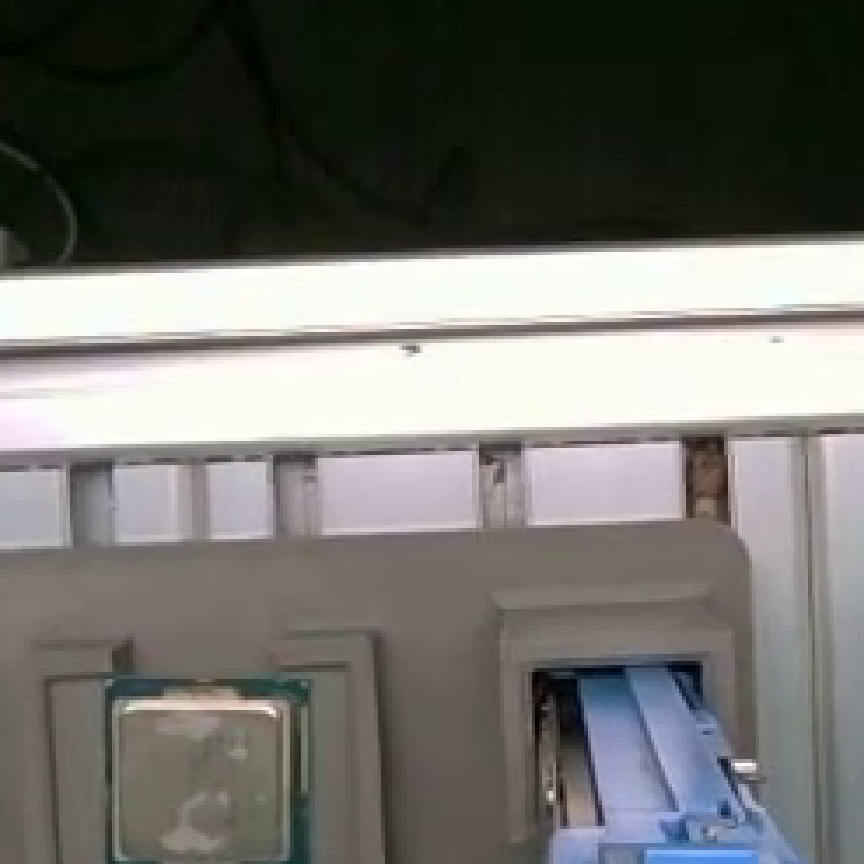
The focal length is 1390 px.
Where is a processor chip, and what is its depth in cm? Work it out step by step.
Pixel: (208, 757)
Endpoints: (110, 780), (302, 780)
Apparent size = 302 - 110 = 192 px
Real size: about 3.5 cm
Distance = focal length * real size / apparent size = 1390 * 3.5 / 192 = 25.3 cm
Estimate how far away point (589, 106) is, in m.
1.10
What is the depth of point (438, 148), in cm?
109.6
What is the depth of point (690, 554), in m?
0.26
